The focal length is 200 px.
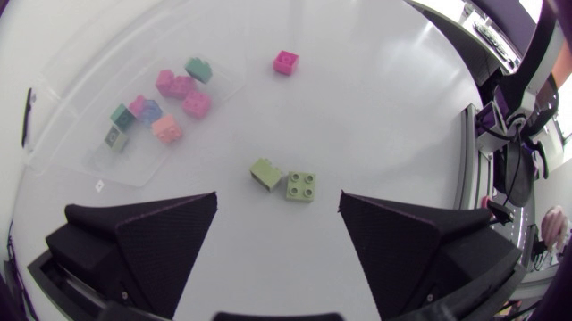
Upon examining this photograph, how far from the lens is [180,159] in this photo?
249 mm

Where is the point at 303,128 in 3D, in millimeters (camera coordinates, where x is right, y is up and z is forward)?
(35, 23, 273)

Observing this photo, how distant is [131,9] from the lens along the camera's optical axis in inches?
14.93

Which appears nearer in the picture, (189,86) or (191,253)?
(191,253)

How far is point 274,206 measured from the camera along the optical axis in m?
0.230

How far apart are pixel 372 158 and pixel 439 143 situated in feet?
0.508

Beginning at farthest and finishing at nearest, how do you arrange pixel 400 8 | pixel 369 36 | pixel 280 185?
1. pixel 400 8
2. pixel 369 36
3. pixel 280 185

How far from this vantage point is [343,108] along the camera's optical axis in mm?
290

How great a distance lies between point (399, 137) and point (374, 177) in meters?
0.084

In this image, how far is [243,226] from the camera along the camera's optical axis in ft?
0.720

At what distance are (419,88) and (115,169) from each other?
0.559m

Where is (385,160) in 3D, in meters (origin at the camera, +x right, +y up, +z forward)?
(0.153, -0.021, 0.258)

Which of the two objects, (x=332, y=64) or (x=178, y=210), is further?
(x=332, y=64)

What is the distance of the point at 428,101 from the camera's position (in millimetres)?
309

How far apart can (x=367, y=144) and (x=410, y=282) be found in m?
0.244

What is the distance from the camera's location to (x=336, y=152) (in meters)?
0.260

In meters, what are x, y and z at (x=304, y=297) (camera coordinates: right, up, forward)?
(0.031, -0.177, 0.185)

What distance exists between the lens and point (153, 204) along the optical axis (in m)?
0.063

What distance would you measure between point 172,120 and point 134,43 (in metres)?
0.335

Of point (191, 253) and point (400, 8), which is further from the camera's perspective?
point (400, 8)

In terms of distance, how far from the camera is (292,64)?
0.958ft

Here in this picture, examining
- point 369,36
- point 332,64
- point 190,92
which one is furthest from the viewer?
point 369,36

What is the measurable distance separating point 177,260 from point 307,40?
39.5 centimetres
